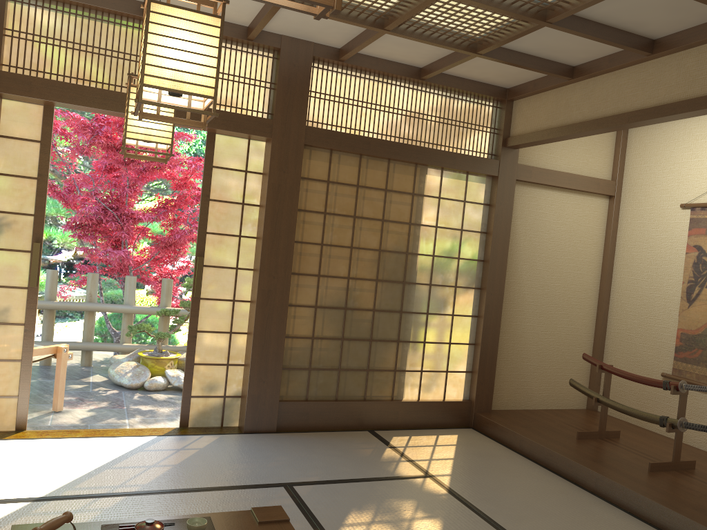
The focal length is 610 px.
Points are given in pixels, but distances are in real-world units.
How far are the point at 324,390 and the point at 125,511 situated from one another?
6.72ft

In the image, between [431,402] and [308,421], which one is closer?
[308,421]

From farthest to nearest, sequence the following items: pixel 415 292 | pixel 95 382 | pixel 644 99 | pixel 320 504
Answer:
1. pixel 95 382
2. pixel 415 292
3. pixel 644 99
4. pixel 320 504

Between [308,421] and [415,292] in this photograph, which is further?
[415,292]

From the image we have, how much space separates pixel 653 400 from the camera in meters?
5.39

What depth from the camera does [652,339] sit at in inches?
215

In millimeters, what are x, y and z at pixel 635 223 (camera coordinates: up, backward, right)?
(391, -5729, 2639)

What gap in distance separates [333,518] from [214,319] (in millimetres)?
1931

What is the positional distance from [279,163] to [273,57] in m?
0.81

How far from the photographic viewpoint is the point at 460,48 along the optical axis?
422cm

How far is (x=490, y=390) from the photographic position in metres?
5.46

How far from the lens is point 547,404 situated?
5.82 metres

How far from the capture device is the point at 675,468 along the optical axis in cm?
432

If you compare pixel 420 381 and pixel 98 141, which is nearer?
pixel 420 381

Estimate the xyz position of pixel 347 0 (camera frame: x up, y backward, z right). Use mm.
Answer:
(1597, -3692, -35)

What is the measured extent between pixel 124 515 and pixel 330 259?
7.97 ft

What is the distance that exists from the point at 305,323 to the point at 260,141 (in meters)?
1.46

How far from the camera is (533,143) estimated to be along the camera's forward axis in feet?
16.7

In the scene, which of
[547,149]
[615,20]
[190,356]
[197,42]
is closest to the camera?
[197,42]

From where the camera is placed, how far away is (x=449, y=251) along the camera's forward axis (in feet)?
17.4

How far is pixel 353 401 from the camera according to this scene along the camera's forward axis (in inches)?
197

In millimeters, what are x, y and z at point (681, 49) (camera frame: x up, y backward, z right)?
(1336, -3792, 2029)

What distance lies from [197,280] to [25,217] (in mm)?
1219
